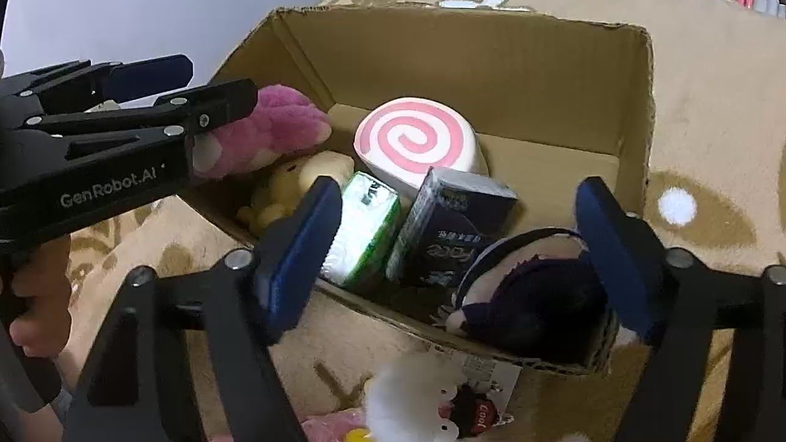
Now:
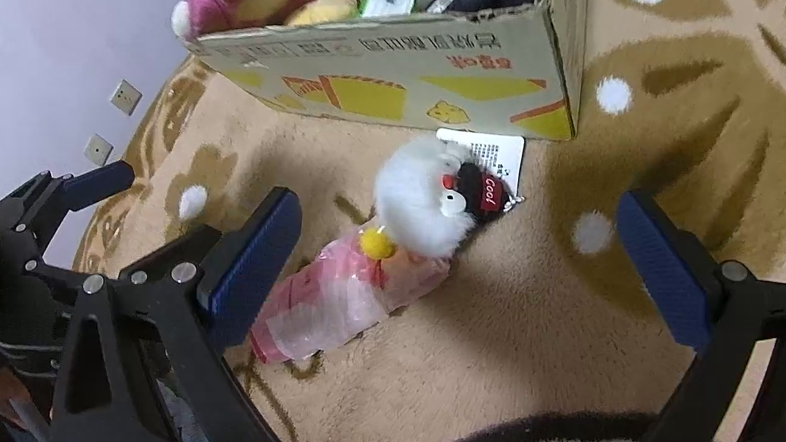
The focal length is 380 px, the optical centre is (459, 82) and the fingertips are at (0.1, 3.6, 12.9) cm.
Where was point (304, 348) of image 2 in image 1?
out of view
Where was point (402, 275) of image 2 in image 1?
out of view
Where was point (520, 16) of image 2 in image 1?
[571, 377]
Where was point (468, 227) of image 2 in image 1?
out of view
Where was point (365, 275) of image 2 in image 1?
out of view
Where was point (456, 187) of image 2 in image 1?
[450, 416]
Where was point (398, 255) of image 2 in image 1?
out of view
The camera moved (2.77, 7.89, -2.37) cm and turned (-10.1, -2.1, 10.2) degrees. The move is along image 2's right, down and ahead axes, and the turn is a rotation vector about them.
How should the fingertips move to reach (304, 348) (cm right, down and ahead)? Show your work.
Same point in image 1: out of view, so can't triangulate
Depth by eye: about 15.9 cm
Right of the camera: about -8.6 cm
Down from the camera: about 14.8 cm
From the fingertips = (right, down, depth) - fingertips = (-8.6, 14.8, 15.9) - (0.1, 3.6, 12.9) = (-8.7, 11.2, 3.0) cm
Would closing now pinch that exact spot? no
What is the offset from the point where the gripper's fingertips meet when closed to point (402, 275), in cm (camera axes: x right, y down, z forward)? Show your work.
Same point in image 1: out of view, so can't triangulate
Depth by eye: about 16.6 cm
Right of the camera: about -2.8 cm
Down from the camera: about 9.4 cm
From the fingertips = (right, down, depth) - fingertips = (-2.8, 9.4, 16.6) - (0.1, 3.6, 12.9) = (-2.9, 5.8, 3.7) cm
Would closing now pinch that exact spot? no
